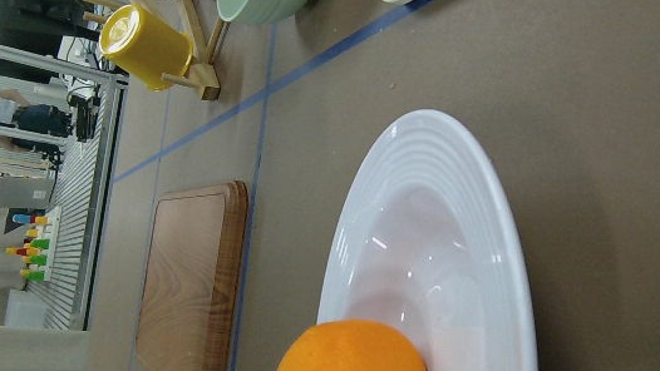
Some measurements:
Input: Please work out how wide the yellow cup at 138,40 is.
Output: Approx. 66 millimetres
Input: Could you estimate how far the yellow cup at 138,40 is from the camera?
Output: Approx. 604 millimetres
